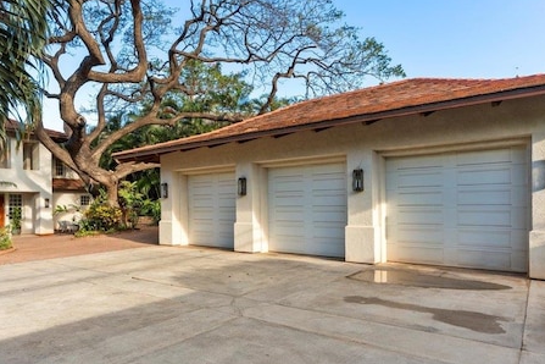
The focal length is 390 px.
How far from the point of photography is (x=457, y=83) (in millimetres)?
9541

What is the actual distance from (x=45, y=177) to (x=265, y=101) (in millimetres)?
13057

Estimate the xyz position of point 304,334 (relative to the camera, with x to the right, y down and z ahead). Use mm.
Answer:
(330, 1587, 3987)

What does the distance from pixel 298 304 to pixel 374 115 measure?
13.4 feet

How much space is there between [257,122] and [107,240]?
295 inches

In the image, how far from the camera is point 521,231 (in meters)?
7.10

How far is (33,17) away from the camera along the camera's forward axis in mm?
2773

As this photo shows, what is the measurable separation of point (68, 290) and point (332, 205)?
585 centimetres

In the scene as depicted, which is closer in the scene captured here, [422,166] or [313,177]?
[422,166]

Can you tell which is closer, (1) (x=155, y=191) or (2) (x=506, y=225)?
(2) (x=506, y=225)

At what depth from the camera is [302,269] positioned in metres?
7.78

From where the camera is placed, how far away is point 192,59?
2048cm

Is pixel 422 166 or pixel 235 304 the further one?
pixel 422 166

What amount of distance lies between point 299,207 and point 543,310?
19.6 feet

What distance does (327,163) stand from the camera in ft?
31.3

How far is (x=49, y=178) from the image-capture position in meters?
21.5

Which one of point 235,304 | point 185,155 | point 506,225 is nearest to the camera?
point 235,304

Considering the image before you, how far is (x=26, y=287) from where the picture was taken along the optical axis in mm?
6503

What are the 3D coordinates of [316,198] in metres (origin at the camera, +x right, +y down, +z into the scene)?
(1.09, 0.42, 9.71)

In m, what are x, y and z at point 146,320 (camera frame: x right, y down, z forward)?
(-1.50, 1.65, 4.54)

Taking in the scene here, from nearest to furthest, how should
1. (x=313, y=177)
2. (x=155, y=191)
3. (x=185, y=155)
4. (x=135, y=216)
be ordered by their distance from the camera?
(x=313, y=177), (x=185, y=155), (x=135, y=216), (x=155, y=191)

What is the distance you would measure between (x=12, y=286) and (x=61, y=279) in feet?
2.53

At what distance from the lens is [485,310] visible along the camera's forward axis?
4760mm
